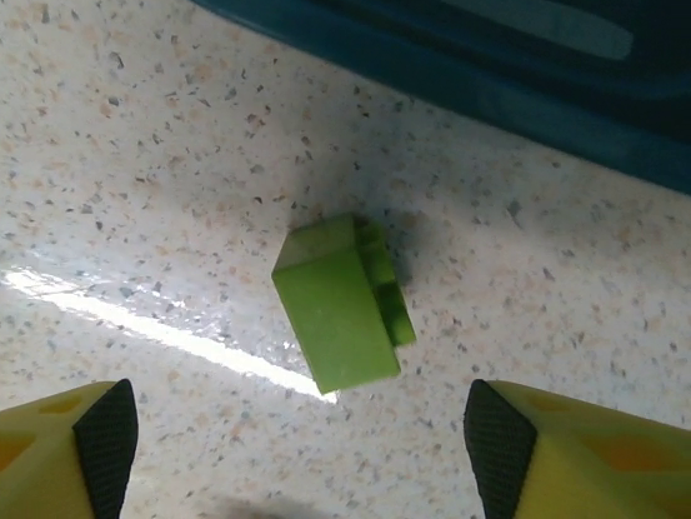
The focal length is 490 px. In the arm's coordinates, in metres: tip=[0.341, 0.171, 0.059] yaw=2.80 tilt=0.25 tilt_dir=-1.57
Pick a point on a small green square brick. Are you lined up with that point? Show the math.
Small green square brick: pixel (334, 278)
Spot straight below the gripper: (306, 363)
Gap right in the image ≈ 0.007 m
Gap up in the image ≈ 0.020 m
Image right, in the arm's axes = (cos(yaw), sin(yaw)) = (cos(2.80), sin(2.80)) = (-0.942, 0.335)
Image up, in the arm's axes = (-sin(yaw), cos(yaw)) = (-0.335, -0.942)
Move = gap right × image right + gap up × image up = 0.007 × (-0.942, 0.335) + 0.020 × (-0.335, -0.942) = (-0.013, -0.016) m
Target = tip + move = (0.341, 0.171) + (-0.013, -0.016) = (0.328, 0.155) m
Distance to move = √((-0.013)² + (-0.016)²) = 0.021 m
Lined up (within 0.02 m)? 0.021 ≥ 0.02, so no
